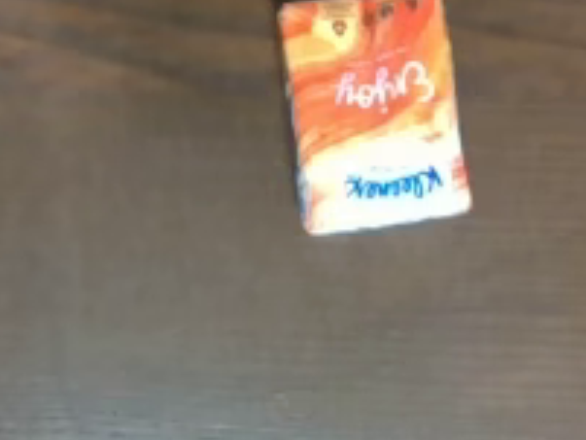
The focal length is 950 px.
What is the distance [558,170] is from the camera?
1.092 feet

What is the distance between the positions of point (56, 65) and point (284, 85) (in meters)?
0.077

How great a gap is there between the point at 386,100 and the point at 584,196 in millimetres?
87

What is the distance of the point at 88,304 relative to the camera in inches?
12.58

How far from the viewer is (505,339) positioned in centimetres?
32.8

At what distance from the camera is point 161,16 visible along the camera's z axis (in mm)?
326

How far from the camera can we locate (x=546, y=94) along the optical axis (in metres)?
0.334

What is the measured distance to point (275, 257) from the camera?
325mm

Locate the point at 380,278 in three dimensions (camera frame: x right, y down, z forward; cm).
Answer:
(3.0, 2.0, 32.7)

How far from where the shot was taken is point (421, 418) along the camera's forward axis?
325mm

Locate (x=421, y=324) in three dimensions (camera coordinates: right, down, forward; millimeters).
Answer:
(44, 37, 327)

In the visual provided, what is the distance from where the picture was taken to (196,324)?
0.322m

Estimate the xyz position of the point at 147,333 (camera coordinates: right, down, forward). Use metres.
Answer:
(-0.050, 0.039, 0.320)

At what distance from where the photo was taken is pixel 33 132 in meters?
0.321

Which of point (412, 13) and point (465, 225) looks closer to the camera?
point (412, 13)

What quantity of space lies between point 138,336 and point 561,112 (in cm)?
16.5

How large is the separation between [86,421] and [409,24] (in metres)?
0.168

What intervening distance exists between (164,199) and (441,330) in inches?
4.14

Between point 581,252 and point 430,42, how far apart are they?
0.095 m
